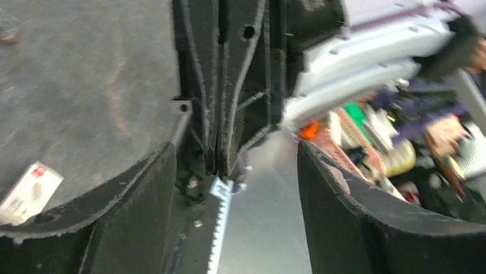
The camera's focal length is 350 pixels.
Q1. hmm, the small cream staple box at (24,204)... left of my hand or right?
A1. For the small cream staple box at (24,204), it's left.

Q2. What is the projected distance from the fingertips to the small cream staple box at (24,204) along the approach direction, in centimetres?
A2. Still 4.8 centimetres.

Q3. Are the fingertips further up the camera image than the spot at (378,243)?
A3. Yes.

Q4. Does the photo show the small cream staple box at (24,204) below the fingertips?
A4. Yes.

